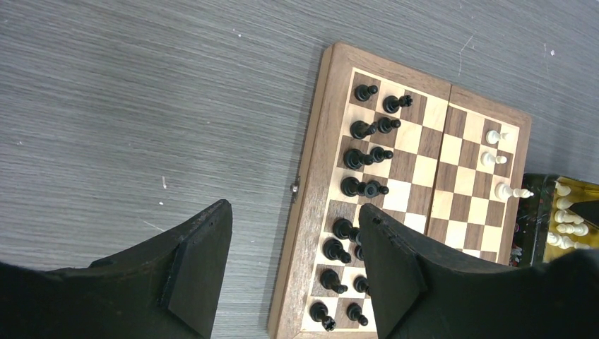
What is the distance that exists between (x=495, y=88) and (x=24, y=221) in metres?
0.51

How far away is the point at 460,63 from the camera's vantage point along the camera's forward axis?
0.37 meters

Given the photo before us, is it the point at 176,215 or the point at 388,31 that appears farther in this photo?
the point at 388,31

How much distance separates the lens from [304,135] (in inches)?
11.74

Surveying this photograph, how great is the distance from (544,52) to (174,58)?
1.579 feet

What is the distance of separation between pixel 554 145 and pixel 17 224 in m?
0.62

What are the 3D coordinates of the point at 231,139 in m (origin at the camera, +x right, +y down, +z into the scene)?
(-0.061, -0.029, 0.273)

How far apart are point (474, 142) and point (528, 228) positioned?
13.7 centimetres

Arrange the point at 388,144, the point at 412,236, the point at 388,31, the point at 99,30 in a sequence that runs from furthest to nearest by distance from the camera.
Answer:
1. the point at 388,31
2. the point at 388,144
3. the point at 99,30
4. the point at 412,236

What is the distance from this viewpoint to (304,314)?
0.28 metres

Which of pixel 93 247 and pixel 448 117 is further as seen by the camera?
pixel 448 117

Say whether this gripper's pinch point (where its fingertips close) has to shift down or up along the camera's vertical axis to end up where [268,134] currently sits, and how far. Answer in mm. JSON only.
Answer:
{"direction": "up", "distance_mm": 52}

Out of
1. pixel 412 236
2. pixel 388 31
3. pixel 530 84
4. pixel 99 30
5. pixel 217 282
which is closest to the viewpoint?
pixel 412 236

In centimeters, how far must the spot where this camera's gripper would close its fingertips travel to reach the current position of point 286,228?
15.2

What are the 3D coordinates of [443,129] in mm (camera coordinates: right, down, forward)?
(156, -45, 328)

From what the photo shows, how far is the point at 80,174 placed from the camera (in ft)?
0.77

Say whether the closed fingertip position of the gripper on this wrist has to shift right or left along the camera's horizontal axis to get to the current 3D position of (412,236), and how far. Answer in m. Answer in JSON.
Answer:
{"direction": "right", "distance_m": 0.038}

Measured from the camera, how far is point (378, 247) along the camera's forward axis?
109 millimetres

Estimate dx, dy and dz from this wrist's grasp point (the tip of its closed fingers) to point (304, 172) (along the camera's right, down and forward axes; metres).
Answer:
(0.007, -0.017, 0.135)

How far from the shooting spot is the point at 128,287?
0.06 metres

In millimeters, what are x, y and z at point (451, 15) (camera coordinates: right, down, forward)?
(180, -184, 357)

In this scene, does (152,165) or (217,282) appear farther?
(152,165)

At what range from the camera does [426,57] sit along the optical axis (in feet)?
1.14

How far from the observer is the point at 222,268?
0.13m

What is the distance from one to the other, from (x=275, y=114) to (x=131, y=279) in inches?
9.38

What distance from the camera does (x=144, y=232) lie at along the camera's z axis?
252mm

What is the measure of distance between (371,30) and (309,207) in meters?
0.20
